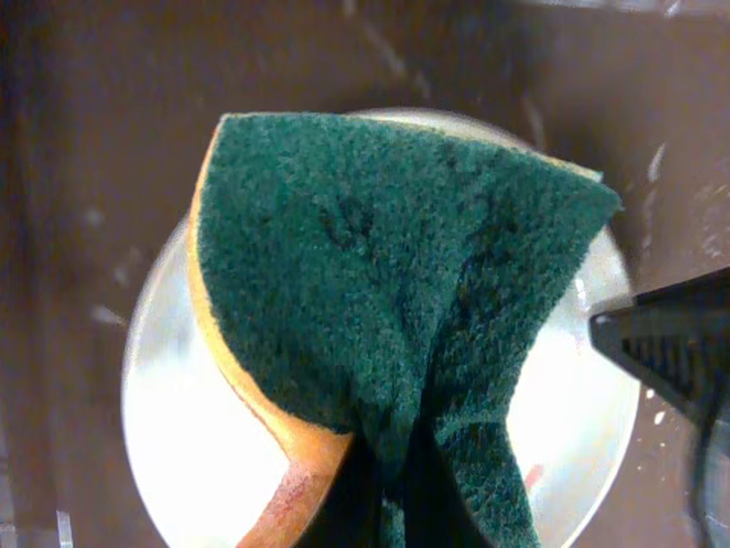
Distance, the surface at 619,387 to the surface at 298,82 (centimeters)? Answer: 18.7 cm
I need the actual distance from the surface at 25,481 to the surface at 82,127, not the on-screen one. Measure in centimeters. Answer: 12.0 cm
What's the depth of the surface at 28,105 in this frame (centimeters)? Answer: 16.8 cm
